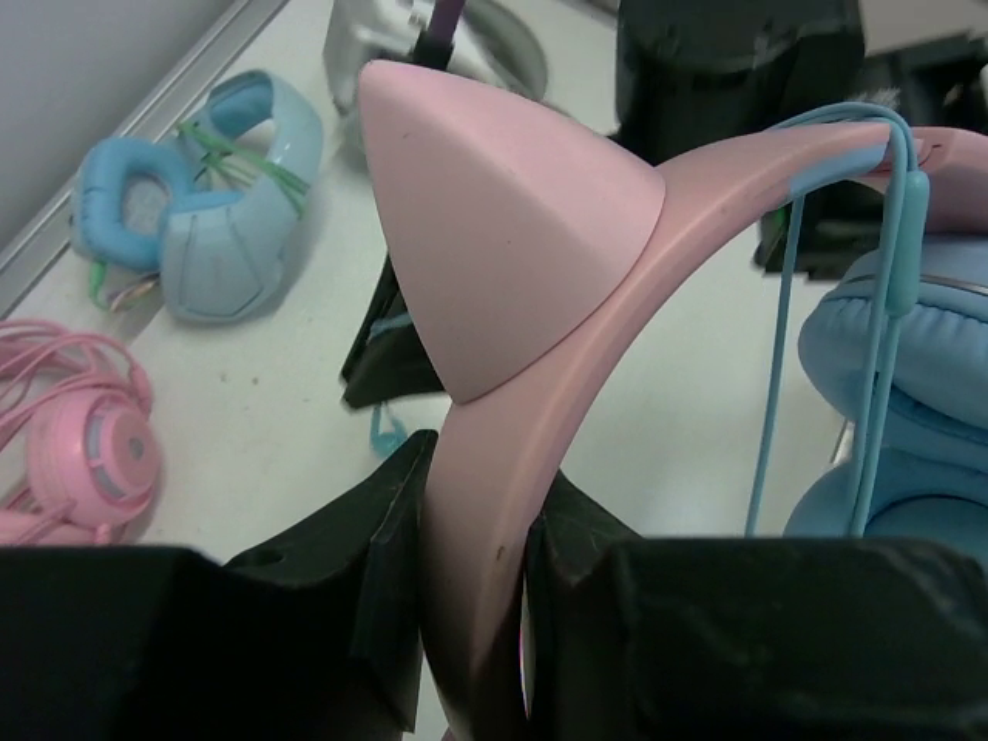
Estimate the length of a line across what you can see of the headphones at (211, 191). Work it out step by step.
Real span ≈ 17.0 cm
Endpoints: (84, 160), (300, 214)
Apparent span = √((300 − 84)² + (214 − 160)²) = 223 px
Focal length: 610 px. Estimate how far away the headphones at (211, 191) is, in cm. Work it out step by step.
Distance from the camera = focal length × real span / apparent span = 610 × 17.0 / 223 = 46.5 cm
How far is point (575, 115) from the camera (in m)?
0.630
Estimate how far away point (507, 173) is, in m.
0.086
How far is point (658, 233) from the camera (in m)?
0.084
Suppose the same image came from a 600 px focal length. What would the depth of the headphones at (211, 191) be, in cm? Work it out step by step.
Distance from the camera = focal length × real span / apparent span = 600 × 17.0 / 223 = 45.7 cm
